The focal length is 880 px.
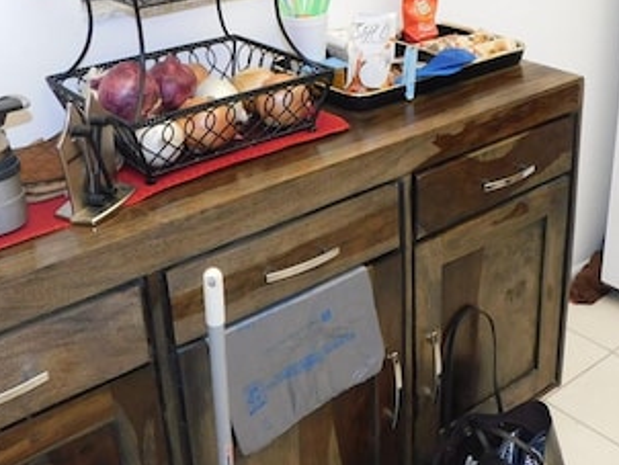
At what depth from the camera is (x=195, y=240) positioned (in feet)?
4.20

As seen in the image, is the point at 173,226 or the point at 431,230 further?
the point at 431,230

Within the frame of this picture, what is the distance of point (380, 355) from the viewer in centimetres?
157

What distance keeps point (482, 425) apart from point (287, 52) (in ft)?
2.53

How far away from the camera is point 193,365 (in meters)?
1.37

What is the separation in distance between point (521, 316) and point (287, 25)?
0.81 metres

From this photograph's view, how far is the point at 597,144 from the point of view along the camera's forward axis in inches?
98.8

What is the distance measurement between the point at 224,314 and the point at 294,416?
307 millimetres

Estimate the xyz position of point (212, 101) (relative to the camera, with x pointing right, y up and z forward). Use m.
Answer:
(-0.15, 0.20, 1.34)

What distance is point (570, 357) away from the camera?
7.79 feet

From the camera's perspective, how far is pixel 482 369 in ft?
6.17

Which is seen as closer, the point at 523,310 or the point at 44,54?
the point at 44,54

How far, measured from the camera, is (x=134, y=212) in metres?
1.27

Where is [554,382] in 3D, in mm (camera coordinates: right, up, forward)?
(580, -352, 2093)

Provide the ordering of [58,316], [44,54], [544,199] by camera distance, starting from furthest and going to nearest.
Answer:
[544,199] > [44,54] > [58,316]

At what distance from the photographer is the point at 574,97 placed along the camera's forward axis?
1727 millimetres

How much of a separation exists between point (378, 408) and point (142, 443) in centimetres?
49

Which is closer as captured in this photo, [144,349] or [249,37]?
[144,349]

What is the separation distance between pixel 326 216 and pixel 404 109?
297 mm

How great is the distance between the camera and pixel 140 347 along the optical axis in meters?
1.30

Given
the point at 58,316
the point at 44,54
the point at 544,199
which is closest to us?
the point at 58,316

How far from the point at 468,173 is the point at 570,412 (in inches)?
34.4

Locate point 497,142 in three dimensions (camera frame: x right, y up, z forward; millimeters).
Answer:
(353, 169, 1629)
